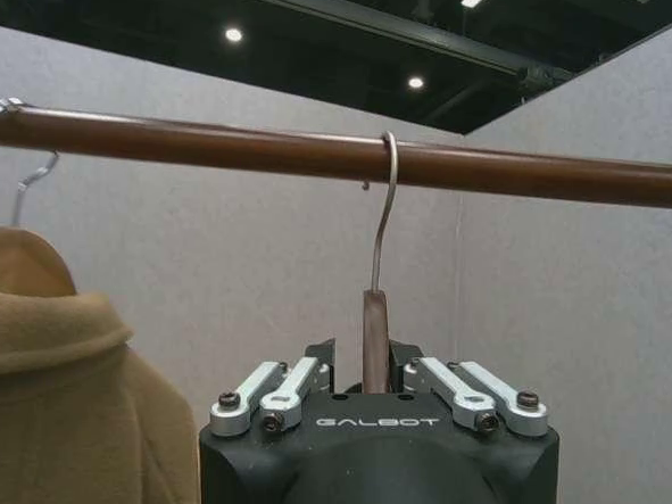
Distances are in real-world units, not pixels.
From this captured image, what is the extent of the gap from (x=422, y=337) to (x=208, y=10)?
4028 mm

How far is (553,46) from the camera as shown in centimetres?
402.6

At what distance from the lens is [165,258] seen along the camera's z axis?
5.887 ft

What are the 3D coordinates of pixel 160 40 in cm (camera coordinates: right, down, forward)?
(-187.5, -226.9, 475.2)

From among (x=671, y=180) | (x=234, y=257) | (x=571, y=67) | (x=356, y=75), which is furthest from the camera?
(x=356, y=75)

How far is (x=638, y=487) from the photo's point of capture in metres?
1.218

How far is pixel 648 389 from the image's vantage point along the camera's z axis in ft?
4.019

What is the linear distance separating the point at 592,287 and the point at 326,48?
460.2cm

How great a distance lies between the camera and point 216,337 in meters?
1.835

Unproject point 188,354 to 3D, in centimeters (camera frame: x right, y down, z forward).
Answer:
(-59.7, 41.5, 180.2)

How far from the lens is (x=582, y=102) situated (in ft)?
5.139

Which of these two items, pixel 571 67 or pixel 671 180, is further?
pixel 571 67

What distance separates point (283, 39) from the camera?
4964 mm

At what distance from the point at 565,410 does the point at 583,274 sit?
0.461 m

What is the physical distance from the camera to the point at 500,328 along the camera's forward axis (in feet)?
6.067

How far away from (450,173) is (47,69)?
6.406 feet

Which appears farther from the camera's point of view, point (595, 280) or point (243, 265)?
point (243, 265)

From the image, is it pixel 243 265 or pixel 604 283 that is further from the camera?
pixel 243 265

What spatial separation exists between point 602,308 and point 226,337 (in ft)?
4.546

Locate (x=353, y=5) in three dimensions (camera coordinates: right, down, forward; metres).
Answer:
(0.135, -1.939, 3.470)

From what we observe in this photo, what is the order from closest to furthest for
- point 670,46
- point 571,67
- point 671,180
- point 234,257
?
1. point 671,180
2. point 670,46
3. point 234,257
4. point 571,67

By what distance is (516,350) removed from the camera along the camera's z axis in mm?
1745

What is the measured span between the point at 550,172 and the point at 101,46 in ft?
17.376
